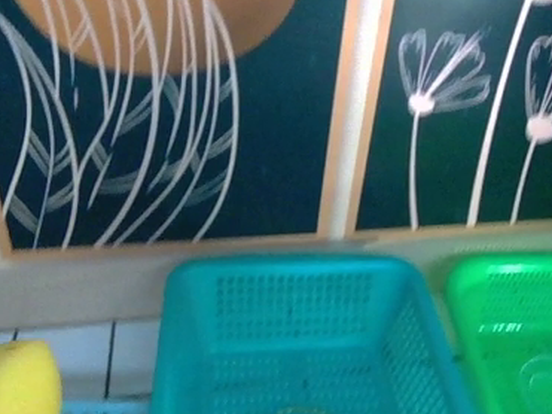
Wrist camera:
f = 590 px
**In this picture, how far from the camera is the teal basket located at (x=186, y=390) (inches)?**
About 22.2in

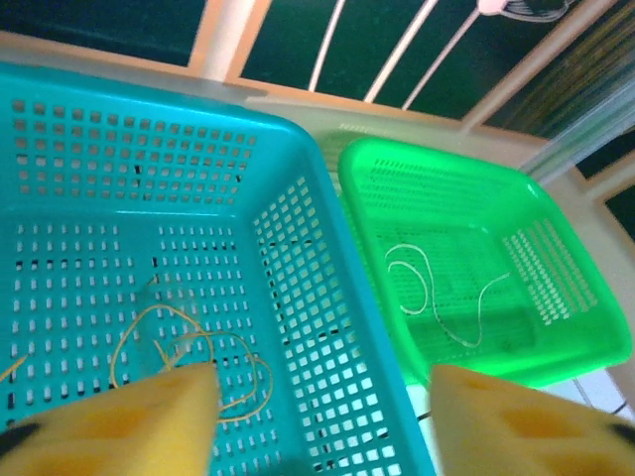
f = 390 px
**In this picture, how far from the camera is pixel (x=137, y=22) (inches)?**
About 10.2in

